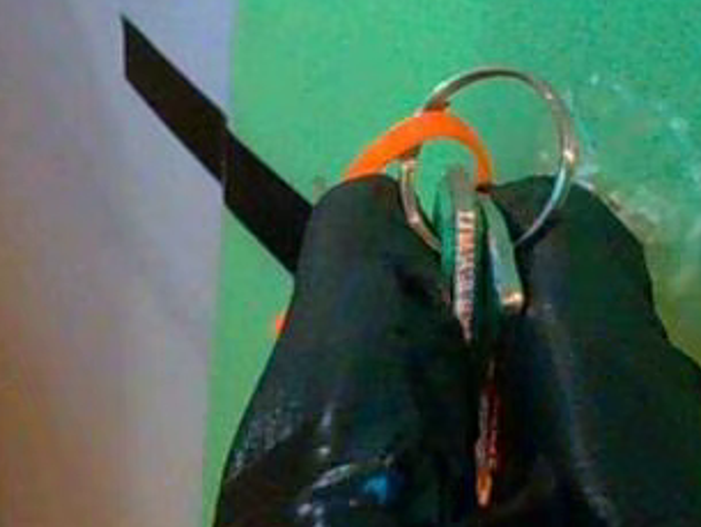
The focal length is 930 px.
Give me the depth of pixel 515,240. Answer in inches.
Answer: 3.4
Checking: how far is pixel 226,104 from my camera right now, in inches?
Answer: 7.9
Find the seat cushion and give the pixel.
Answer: no seat cushion in this image
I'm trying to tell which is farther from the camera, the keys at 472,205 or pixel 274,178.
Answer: pixel 274,178
